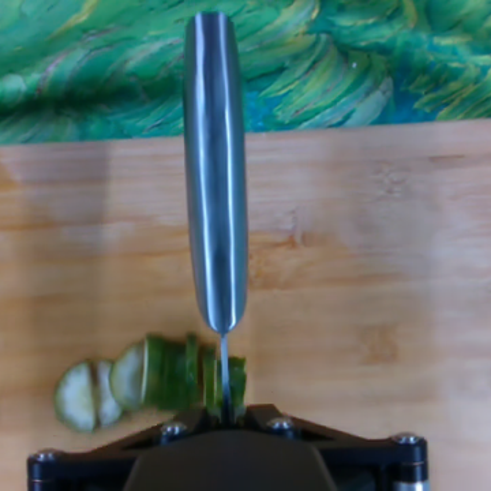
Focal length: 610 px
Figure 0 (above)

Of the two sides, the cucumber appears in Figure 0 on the left.
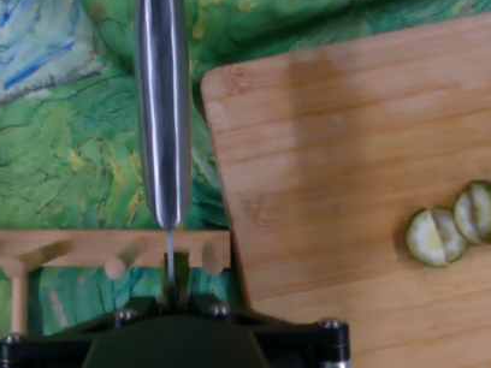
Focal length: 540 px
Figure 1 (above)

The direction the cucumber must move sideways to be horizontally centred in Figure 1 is left.
